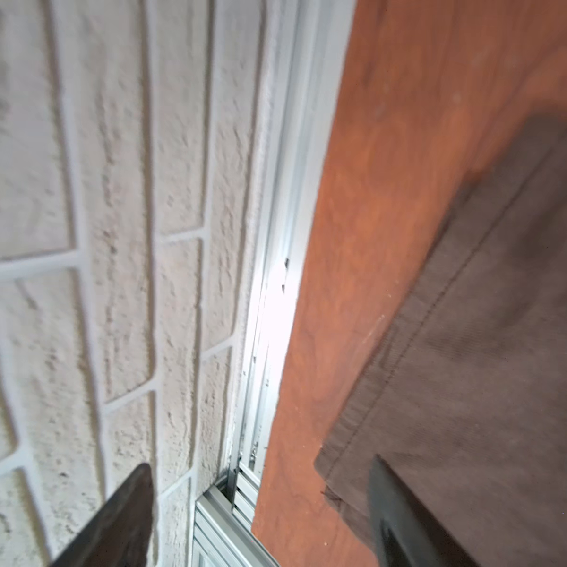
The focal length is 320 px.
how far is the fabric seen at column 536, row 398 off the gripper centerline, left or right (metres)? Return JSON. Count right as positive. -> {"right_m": 0.124}
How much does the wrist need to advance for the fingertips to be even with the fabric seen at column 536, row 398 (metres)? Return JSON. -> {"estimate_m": 0.044}
